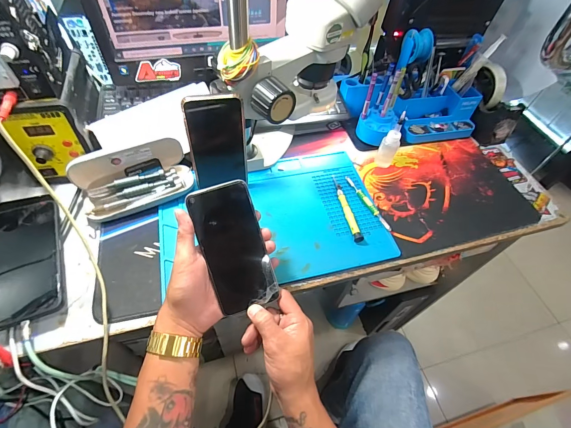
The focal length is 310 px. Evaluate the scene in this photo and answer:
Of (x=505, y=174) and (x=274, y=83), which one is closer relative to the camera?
(x=274, y=83)

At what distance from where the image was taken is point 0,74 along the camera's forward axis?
35.7cm

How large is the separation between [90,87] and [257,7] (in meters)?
0.303

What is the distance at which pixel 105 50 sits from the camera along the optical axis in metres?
0.460

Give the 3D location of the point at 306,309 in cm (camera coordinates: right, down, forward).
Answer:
(7.8, 34.8, 112.3)

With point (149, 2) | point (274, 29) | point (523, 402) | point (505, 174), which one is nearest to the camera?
point (149, 2)

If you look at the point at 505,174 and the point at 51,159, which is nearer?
the point at 51,159

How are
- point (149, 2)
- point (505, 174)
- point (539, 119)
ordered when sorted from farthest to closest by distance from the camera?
point (539, 119), point (505, 174), point (149, 2)

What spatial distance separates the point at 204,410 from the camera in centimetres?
91.6

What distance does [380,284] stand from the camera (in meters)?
0.747

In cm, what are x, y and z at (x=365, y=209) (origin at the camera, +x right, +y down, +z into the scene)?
(13.1, -0.8, 50.2)

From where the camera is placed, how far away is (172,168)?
500mm

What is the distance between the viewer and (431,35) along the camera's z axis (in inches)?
21.15

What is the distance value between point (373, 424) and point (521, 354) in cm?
85.3

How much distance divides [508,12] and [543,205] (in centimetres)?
40.6

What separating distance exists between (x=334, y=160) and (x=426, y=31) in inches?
10.82

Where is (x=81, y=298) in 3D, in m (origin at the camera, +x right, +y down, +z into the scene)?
(-0.260, 0.107, 0.391)

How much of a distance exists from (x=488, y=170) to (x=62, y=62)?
72.1cm

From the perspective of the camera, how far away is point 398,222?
495 millimetres

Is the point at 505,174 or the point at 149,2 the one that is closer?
the point at 149,2

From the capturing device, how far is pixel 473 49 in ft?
1.907

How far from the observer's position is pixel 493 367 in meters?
1.036

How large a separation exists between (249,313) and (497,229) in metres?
0.421
